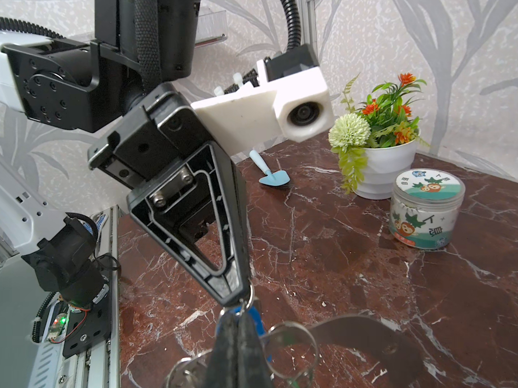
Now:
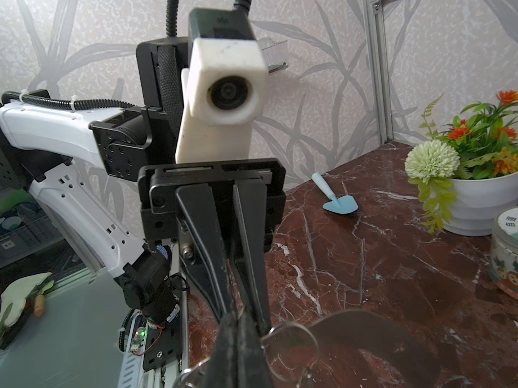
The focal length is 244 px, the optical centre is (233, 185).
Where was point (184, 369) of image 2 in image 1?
[114, 349]
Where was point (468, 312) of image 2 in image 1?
[373, 259]
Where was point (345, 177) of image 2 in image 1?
[279, 155]
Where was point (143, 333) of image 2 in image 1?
[64, 319]
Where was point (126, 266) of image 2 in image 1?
[41, 242]
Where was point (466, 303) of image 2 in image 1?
[372, 252]
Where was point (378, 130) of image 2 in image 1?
hidden
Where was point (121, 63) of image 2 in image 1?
[31, 8]
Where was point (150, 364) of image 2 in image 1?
[72, 349]
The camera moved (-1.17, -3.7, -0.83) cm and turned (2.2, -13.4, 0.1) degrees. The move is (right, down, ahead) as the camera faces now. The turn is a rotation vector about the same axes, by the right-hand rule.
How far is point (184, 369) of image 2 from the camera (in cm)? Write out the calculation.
In image 1: (114, 349)
Lens distortion: small, but non-square pixels can throw off triangulation
Depth: about 39.9 cm
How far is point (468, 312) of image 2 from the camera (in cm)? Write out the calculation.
In image 1: (373, 259)
Lens distortion: small, but non-square pixels can throw off triangulation
Depth: about 32.3 cm
